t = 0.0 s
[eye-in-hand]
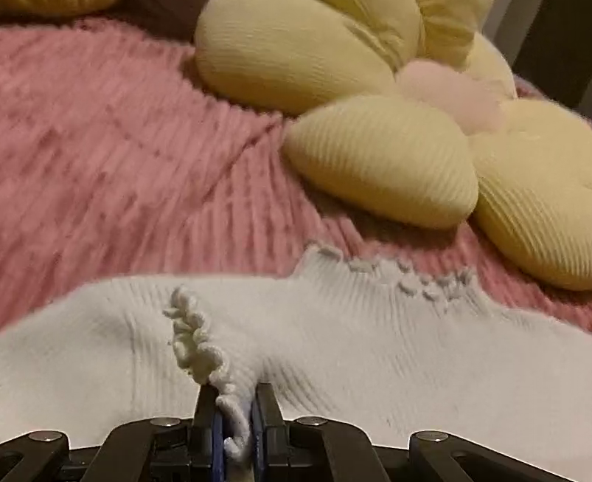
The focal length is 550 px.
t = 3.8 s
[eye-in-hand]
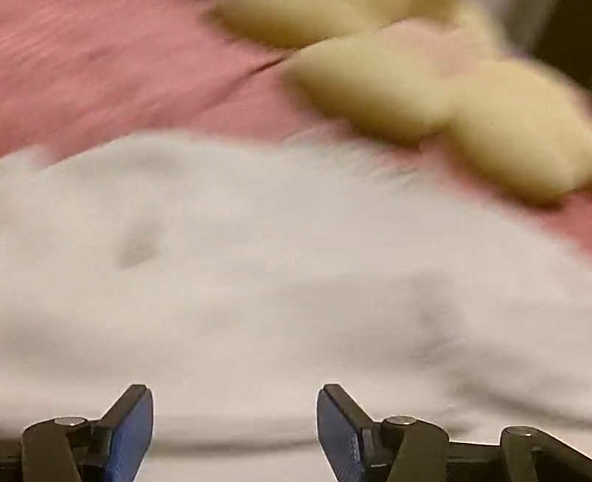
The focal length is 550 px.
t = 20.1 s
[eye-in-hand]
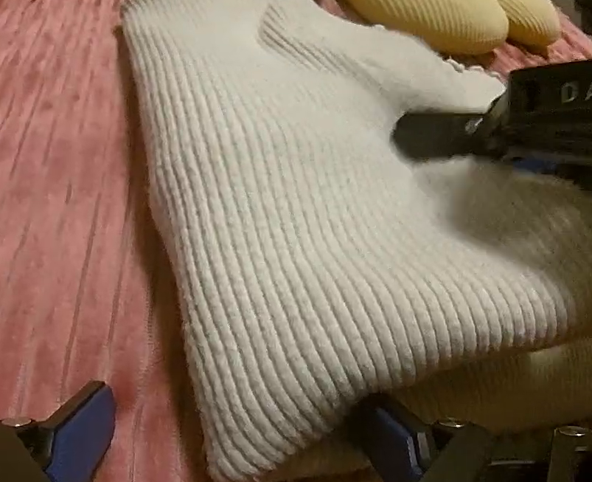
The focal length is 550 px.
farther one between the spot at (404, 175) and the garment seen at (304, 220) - the spot at (404, 175)
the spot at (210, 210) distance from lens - 16 cm
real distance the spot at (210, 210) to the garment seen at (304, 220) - 3 cm
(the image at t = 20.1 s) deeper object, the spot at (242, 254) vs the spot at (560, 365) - the spot at (560, 365)
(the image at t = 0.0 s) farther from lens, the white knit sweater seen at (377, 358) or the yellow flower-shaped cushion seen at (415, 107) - the yellow flower-shaped cushion
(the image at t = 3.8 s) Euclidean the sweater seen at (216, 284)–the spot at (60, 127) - 17 cm
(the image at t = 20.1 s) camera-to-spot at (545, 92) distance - 15 cm
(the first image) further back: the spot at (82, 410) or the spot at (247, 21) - the spot at (247, 21)
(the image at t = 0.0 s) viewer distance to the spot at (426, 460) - 9 cm
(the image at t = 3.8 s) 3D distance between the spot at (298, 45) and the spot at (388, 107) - 16 cm
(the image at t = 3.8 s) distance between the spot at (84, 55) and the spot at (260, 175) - 21 cm
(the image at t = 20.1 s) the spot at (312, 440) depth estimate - 13 cm
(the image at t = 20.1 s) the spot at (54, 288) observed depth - 17 cm
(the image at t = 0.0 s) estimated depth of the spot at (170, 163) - 37 cm
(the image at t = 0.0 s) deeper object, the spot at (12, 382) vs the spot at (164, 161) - the spot at (164, 161)
